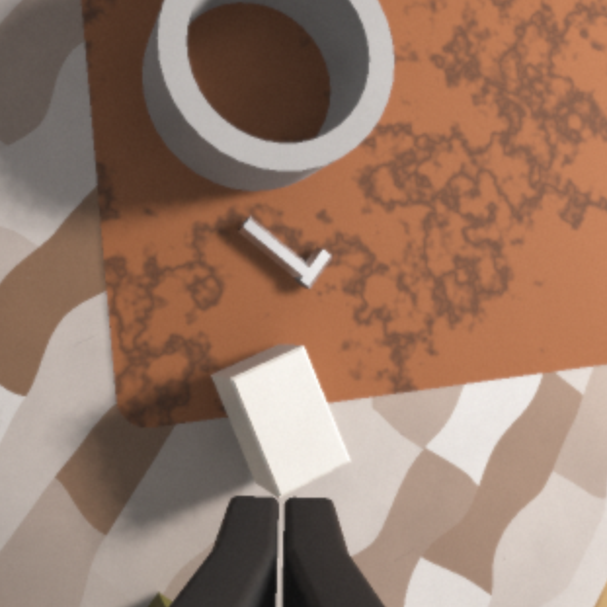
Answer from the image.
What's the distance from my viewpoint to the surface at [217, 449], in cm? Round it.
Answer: 37
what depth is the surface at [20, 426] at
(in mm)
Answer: 346
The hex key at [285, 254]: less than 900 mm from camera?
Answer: Yes.
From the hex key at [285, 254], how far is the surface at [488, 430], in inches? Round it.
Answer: 5
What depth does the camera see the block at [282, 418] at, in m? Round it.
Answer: 0.34
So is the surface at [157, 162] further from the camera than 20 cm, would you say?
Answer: Yes.
